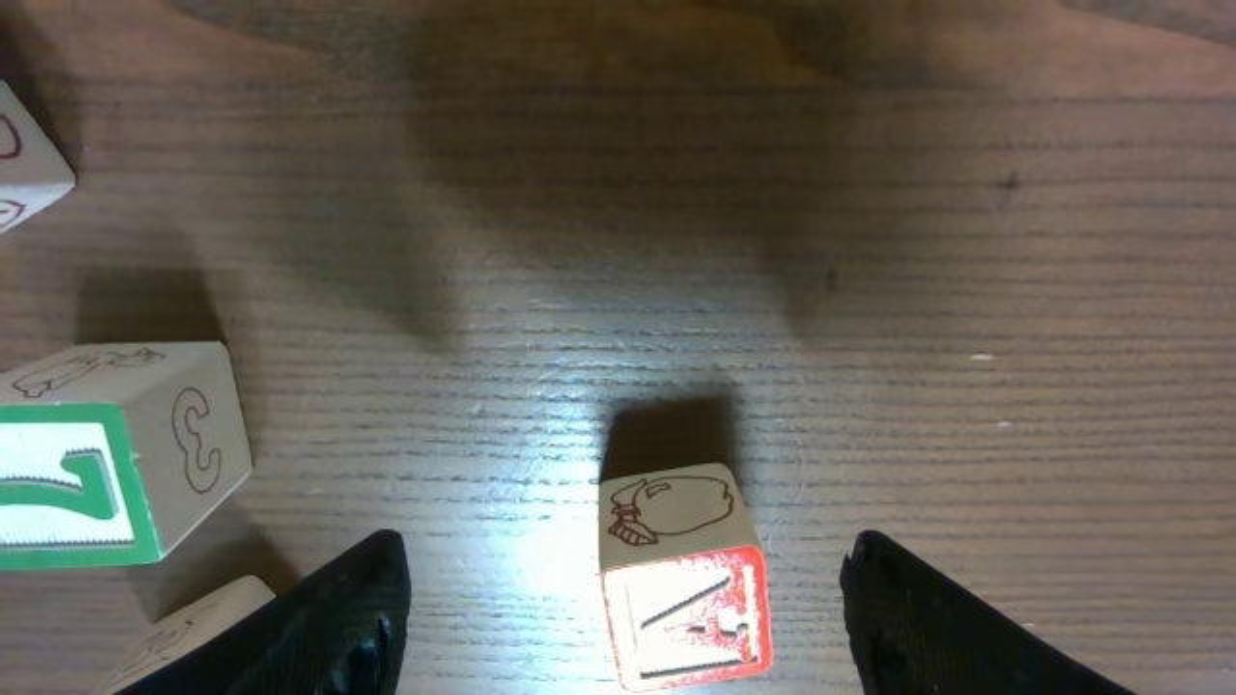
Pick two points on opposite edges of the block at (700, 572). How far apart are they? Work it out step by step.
Physical span ≈ 2.8 cm
Edges: (601, 585), (766, 565)
Span in pixels = √((766 − 601)² + (585 − 565)²) = 166 px
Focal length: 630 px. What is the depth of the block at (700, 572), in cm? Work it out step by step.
Depth = focal length × physical span ÷ span in pixels = 630 × 2.8 ÷ 166 = 10.6 cm
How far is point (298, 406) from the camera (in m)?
0.127
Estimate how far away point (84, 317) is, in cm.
11.9
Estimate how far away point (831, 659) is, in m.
0.154
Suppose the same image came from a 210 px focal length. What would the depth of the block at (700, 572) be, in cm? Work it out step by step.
Depth = focal length × physical span ÷ span in pixels = 210 × 2.8 ÷ 166 = 3.5 cm
